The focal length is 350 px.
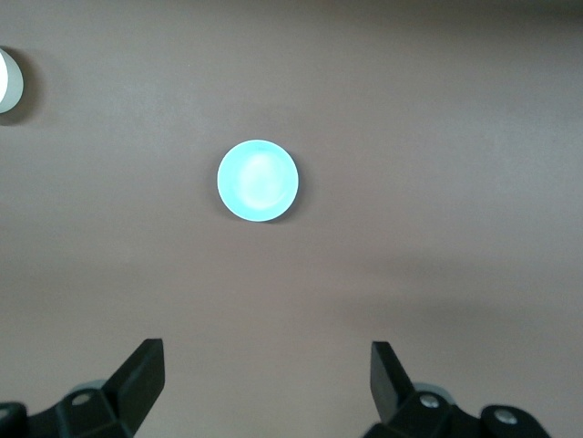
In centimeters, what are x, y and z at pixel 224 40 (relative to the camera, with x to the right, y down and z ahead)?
(-10.6, -27.4, 53.4)

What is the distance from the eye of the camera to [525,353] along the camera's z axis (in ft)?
1.93

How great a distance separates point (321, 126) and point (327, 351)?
0.37 meters

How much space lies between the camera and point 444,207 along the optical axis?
1.840ft

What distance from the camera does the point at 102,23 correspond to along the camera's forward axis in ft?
1.75

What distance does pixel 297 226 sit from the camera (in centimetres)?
57.0

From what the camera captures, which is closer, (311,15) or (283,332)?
(311,15)

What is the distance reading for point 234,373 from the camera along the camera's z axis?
0.61 metres

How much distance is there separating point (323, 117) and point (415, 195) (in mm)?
191

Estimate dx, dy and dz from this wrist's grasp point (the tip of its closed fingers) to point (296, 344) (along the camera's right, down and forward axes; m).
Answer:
(0.015, 0.150, 0.433)

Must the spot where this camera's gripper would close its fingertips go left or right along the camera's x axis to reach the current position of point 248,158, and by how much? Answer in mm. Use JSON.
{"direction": "left", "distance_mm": 60}

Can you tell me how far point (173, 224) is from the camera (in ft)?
1.88

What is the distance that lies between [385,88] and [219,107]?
0.26 meters

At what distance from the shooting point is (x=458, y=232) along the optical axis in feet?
1.86

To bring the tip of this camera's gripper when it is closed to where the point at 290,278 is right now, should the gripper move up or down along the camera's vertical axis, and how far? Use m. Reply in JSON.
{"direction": "down", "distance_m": 0.036}

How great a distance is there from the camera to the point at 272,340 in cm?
59.7

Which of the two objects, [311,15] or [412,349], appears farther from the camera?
[412,349]

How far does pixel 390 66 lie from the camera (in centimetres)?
53.4

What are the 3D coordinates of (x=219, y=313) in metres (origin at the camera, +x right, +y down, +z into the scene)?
(-0.126, 0.156, 0.592)

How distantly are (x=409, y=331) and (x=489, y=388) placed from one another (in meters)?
0.17

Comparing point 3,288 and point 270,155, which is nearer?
point 270,155

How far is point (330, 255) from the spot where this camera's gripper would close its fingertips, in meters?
0.42

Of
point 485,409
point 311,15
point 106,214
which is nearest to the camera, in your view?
point 485,409

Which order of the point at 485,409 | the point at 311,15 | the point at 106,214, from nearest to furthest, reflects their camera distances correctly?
the point at 485,409, the point at 311,15, the point at 106,214

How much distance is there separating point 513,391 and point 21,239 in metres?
0.87

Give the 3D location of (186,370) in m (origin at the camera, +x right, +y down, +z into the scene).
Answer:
(-0.187, 0.259, 0.608)

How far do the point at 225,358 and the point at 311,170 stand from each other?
35.0 centimetres
